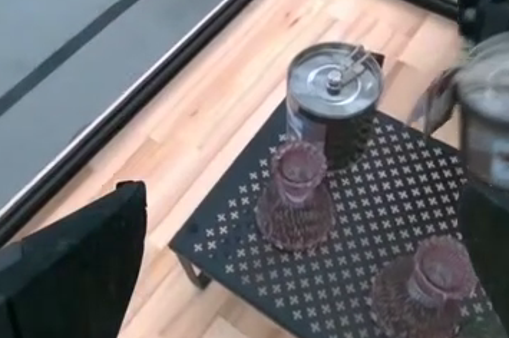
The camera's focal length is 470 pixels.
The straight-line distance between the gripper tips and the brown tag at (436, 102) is 24.9 centimetres.
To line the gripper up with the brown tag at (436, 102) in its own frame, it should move 11.0 centimetres to the right and 4.1 centimetres down.
